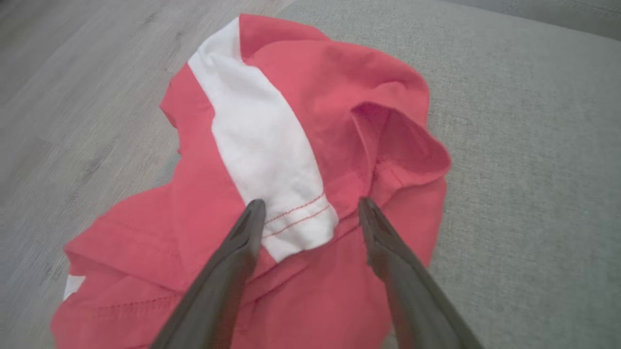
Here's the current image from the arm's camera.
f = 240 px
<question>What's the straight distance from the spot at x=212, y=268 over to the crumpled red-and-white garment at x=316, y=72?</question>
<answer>91 millimeters</answer>
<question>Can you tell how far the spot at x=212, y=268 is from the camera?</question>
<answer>70 millimeters</answer>
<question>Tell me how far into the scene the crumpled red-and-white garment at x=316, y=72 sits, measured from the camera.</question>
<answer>108 millimeters</answer>
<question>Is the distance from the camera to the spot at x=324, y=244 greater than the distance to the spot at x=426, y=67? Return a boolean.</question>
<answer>false</answer>
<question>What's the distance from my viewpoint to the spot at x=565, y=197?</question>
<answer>119 millimeters</answer>
